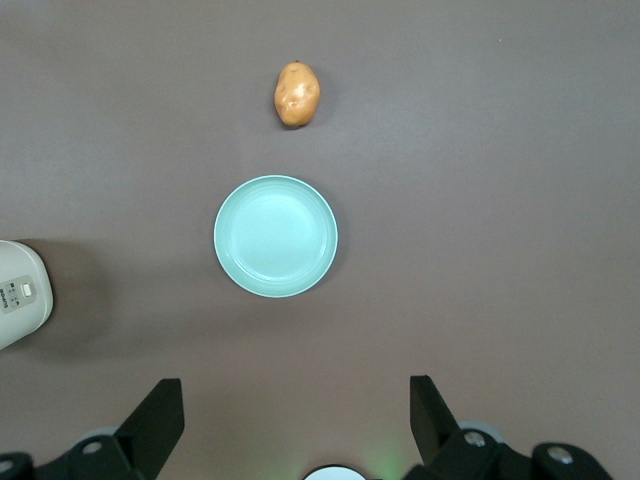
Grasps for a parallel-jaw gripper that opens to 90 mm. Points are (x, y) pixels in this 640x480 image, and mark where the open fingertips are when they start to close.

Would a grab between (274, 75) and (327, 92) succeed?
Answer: Yes

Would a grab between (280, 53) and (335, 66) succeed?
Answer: No

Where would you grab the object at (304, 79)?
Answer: [[270, 86], [324, 107]]

